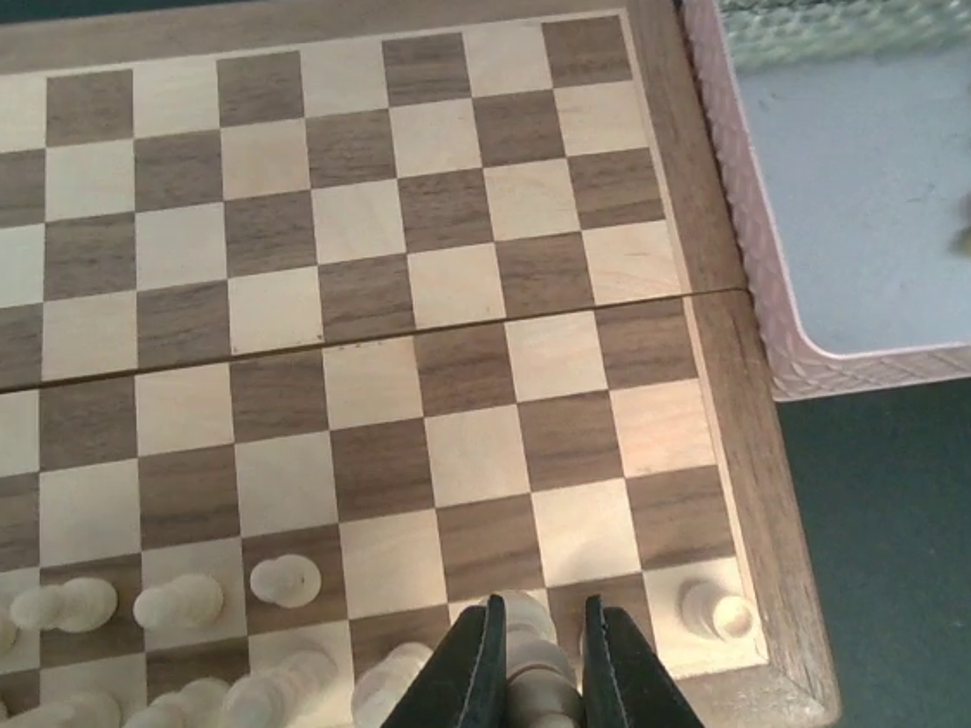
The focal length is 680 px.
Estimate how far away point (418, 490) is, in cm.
21.3
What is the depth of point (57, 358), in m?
0.218
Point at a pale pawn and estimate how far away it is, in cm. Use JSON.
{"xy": [78, 606], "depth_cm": 19.0}
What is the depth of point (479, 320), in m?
0.226
